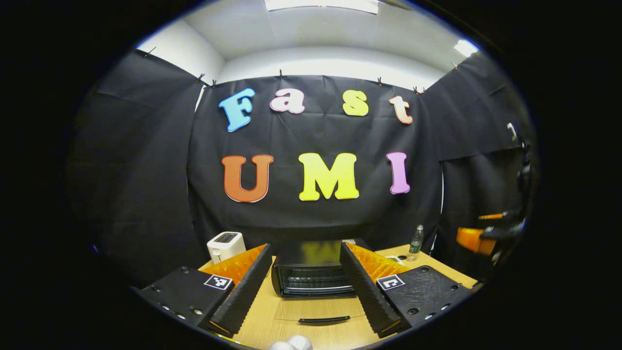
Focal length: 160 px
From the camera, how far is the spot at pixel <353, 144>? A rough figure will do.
85 cm
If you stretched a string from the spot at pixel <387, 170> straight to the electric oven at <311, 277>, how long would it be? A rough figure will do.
75 cm
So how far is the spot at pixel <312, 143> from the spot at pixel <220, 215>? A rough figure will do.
70 cm
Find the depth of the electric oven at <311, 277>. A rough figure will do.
46 cm
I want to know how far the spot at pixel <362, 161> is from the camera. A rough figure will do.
85 cm
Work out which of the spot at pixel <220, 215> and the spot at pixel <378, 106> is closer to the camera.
the spot at pixel <220, 215>
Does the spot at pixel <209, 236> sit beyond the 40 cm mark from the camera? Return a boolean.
true
